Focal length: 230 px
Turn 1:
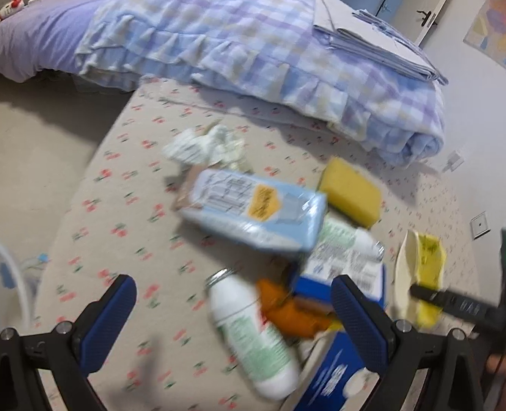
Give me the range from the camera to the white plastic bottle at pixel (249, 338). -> approx. 14.9 centimetres
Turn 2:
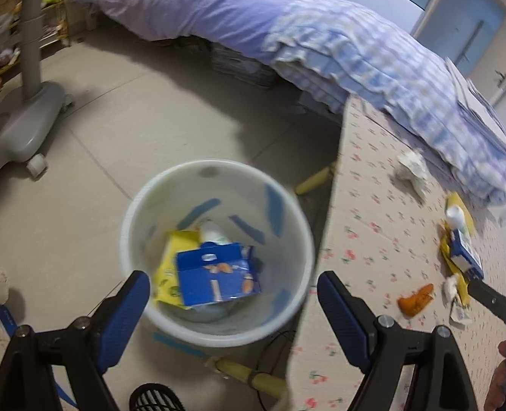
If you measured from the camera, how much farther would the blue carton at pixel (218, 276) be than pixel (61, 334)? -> approx. 22.8 centimetres
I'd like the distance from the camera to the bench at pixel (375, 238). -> approx. 25.6 centimetres
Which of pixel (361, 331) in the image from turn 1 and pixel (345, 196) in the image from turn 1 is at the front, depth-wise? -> pixel (361, 331) in the image from turn 1
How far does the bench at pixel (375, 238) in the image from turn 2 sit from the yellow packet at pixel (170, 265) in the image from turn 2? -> approx. 25.6 centimetres
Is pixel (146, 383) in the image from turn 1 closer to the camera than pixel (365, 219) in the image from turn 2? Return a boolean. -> true
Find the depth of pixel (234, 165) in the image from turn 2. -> approx. 25.2 centimetres
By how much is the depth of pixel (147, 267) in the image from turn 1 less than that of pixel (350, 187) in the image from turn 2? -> 10.1 centimetres
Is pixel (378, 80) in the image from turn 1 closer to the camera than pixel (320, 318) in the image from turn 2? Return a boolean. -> false
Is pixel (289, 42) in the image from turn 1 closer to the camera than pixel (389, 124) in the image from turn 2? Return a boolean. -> true
